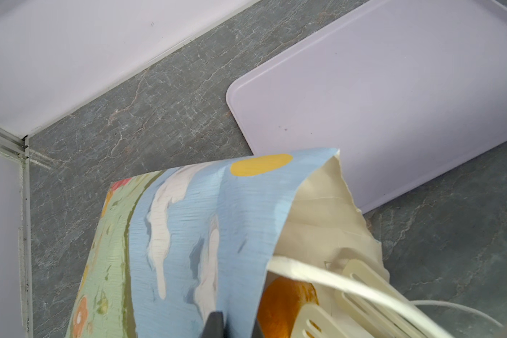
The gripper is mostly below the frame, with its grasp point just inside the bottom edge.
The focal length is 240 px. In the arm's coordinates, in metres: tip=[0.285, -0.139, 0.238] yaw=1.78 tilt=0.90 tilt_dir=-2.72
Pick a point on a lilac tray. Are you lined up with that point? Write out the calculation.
Lilac tray: at (430, 75)
Where the gripper would land, going straight down: (272, 309)
Gap right in the picture ~ 0.235 m
Gap up in the picture ~ 0.269 m
Picture right, in the arm's axes = (cos(yaw), sin(yaw)) = (cos(1.78), sin(1.78)) = (-0.208, 0.978)
Picture up, in the arm's axes = (-sin(yaw), cos(yaw)) = (-0.978, -0.208)
Move = gap right * picture right + gap up * picture up = 0.235 * (-0.208, 0.978) + 0.269 * (-0.978, -0.208) = (-0.312, 0.174) m
Goal = tip + move = (0.285, -0.139) + (-0.312, 0.174) = (-0.027, 0.035) m
Distance to move = sqrt((-0.312)**2 + 0.174**2) = 0.357 m
Lined up (within 0.02 m)? 0.357 >= 0.02, so no
